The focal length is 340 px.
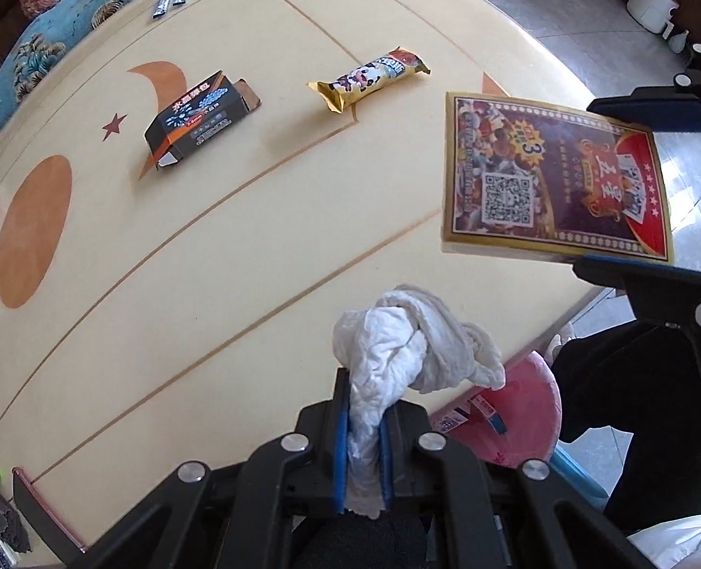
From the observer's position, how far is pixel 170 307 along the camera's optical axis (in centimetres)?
24.2

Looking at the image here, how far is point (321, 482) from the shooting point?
0.067 metres

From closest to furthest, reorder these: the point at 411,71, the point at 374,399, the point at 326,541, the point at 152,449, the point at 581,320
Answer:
the point at 374,399
the point at 152,449
the point at 411,71
the point at 326,541
the point at 581,320

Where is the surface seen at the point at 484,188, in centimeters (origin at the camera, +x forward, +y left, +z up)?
(10.6, -4.6, 3.4)

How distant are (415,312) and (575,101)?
34.3 cm

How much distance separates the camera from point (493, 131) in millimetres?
106

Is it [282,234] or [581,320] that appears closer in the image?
[282,234]

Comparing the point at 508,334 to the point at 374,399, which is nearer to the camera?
the point at 374,399

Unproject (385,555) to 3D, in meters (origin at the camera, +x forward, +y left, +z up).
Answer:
(0.281, -0.035, -0.300)

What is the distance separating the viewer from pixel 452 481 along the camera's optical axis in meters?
0.061

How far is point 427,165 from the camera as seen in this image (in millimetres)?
253

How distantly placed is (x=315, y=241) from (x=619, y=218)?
19.8 cm

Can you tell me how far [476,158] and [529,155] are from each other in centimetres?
2.1

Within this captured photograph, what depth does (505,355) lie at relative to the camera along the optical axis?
0.743ft

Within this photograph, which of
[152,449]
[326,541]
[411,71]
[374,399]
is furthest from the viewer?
[326,541]

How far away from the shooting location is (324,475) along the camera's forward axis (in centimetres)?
7.0

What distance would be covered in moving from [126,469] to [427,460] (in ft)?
0.976

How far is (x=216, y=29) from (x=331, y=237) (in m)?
0.327

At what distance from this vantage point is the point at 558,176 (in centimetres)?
10.0

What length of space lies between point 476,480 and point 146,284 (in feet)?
0.909

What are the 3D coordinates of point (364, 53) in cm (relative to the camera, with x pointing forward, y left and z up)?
(27.9, -1.1, 23.3)

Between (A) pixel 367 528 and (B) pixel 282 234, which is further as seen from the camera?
(A) pixel 367 528

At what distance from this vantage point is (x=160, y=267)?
0.815 ft
